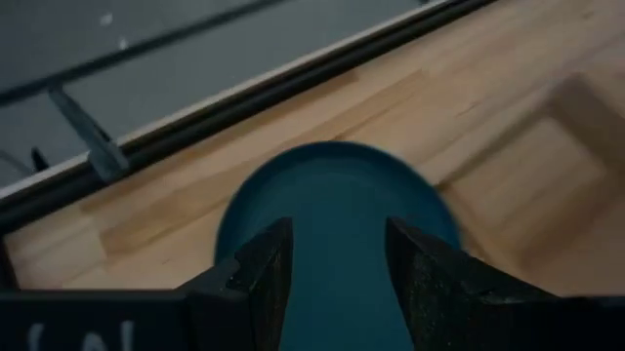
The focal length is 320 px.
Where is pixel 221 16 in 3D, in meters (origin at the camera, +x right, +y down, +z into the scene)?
(-0.425, -0.739, 1.420)

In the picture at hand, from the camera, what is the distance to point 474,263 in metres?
0.07

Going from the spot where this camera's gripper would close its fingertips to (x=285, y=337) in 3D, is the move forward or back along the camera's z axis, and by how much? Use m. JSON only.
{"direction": "forward", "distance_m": 0.127}

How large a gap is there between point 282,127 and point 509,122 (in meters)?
0.26

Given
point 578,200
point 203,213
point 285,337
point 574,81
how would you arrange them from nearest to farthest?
point 285,337, point 203,213, point 578,200, point 574,81

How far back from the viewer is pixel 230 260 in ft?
0.24

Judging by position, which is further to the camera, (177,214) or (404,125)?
(404,125)

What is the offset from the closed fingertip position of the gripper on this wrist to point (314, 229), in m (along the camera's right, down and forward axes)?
(-0.010, 0.024, 0.163)

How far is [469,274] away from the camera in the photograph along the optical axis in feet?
0.22

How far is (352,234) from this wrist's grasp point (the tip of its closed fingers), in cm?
16.9

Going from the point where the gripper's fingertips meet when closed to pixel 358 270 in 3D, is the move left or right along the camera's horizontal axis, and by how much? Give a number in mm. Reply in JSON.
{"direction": "right", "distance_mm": 26}

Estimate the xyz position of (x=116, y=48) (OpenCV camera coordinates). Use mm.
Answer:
(-816, -539, 1286)

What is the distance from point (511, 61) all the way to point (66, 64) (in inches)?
59.61

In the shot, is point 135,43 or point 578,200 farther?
point 135,43

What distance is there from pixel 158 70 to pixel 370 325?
134.2 cm

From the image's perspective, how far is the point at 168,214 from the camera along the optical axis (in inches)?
10.54

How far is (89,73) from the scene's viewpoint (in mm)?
1226

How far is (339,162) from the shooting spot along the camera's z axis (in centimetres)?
29.5

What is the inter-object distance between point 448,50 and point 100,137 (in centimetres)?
39.0

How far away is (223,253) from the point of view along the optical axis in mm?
242

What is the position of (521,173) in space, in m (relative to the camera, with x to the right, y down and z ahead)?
(0.217, -0.006, 0.330)

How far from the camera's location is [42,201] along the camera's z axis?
0.25m

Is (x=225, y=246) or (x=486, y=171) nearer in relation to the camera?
(x=225, y=246)

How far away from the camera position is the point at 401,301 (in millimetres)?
92

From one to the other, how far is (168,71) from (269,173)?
1.22m

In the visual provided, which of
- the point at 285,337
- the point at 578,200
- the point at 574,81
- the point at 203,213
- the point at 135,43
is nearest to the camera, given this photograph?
the point at 285,337

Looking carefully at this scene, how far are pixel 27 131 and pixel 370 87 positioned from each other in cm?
132.2
